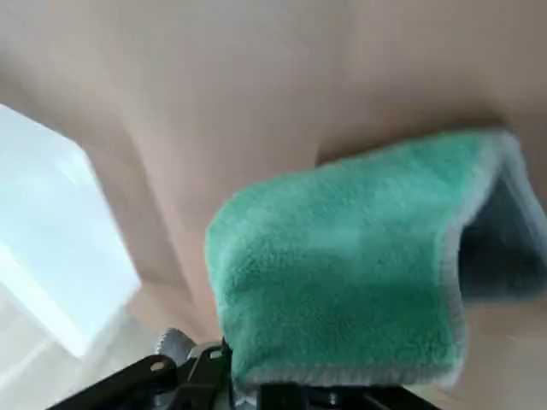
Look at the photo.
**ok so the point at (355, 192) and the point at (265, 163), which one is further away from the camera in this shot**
point at (265, 163)

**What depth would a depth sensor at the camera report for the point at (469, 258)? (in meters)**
0.123

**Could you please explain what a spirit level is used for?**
A spirit level is used to check whether a surface is perfectly horizontal or vertical.

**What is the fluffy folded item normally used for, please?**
Wiping and drying surfaces.

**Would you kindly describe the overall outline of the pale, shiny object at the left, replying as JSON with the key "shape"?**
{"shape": "angular, with straight edges"}

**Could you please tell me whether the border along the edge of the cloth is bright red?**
No, the border is grey.

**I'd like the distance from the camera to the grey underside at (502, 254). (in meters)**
0.116

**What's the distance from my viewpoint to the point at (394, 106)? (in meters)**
0.112

